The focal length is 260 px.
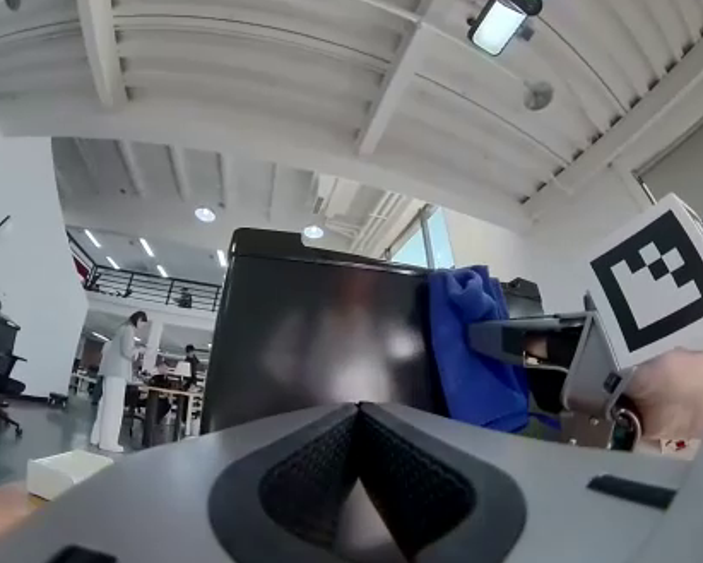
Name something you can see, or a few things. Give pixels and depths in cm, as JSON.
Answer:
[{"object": "cloth", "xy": [476, 382], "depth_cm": 20.3}]

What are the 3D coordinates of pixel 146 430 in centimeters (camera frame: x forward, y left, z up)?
(235.9, 242.4, -176.1)

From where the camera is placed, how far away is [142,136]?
1428 millimetres

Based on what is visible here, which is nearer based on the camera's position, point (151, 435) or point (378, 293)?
point (378, 293)

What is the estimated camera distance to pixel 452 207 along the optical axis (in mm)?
2231

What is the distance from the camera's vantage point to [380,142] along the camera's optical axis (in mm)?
1918

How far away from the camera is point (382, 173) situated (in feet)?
6.217

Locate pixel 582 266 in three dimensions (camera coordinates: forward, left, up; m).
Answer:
(1.875, -2.093, 0.134)

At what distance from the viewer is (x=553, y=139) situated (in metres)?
1.737

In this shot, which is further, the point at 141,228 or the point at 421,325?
the point at 141,228

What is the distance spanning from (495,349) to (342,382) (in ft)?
0.406

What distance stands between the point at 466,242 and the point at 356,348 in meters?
3.643

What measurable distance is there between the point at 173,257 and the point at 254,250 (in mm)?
6848

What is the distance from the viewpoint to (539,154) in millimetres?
1911

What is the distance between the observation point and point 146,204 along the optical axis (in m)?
5.073

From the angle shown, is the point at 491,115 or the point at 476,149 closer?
the point at 491,115

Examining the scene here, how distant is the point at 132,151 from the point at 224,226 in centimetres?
257.7

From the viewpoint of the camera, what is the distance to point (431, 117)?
1.705 metres
